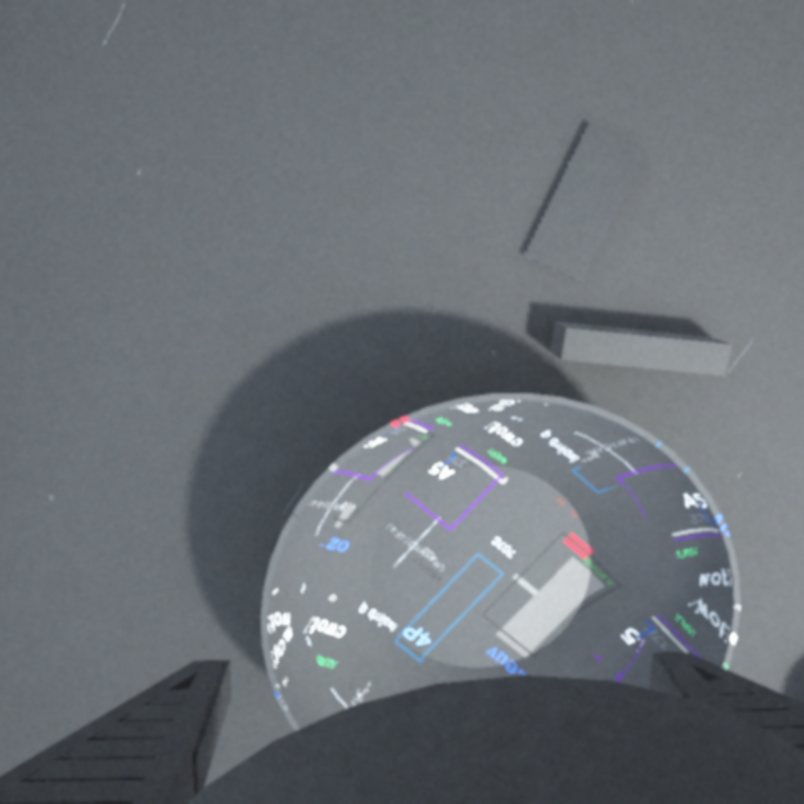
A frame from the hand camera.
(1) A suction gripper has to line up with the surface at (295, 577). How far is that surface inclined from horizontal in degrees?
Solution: Approximately 53°
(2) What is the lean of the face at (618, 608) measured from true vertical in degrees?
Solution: Approximately 47°
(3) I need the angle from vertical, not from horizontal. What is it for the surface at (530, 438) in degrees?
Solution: Approximately 45°
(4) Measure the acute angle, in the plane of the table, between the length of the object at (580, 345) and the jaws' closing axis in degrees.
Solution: Approximately 7°
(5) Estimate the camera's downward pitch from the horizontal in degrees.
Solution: Approximately 76°
